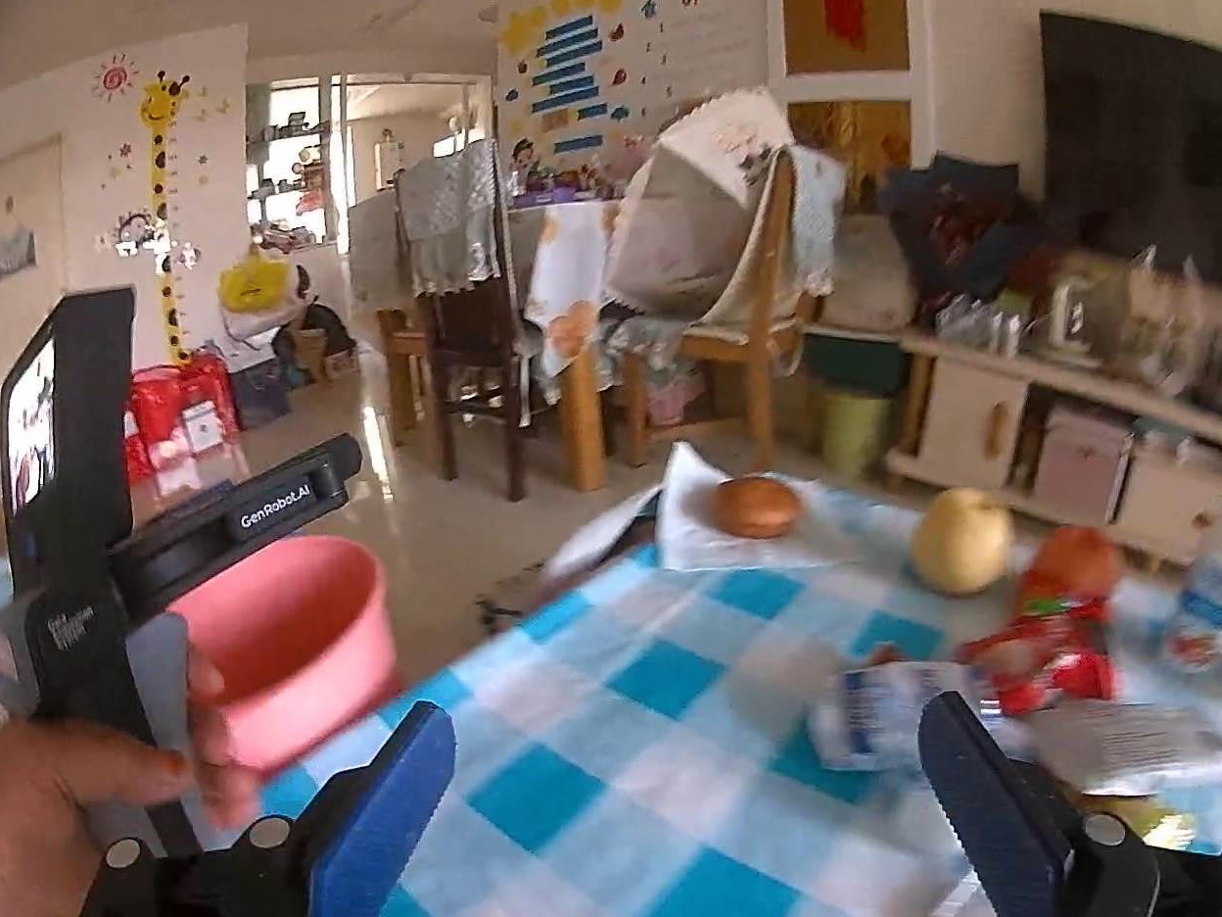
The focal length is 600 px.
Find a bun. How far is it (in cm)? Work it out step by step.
Pixel: (759, 506)
Endpoints: (708, 508), (803, 508)
Span in the image = 803 − 708 = 95 px
True span ≈ 8.0 cm
Depth = focal length × true span ÷ span in the image = 600 × 8.0 ÷ 95 = 50.5 cm
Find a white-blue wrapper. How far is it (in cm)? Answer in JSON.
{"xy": [867, 727], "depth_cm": 28.5}
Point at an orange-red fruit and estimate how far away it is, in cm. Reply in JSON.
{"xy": [1077, 555], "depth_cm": 37.3}
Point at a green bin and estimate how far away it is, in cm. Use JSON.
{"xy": [857, 428], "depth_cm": 159.4}
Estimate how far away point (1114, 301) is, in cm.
108.2
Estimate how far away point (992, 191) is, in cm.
123.1
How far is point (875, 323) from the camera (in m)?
1.507
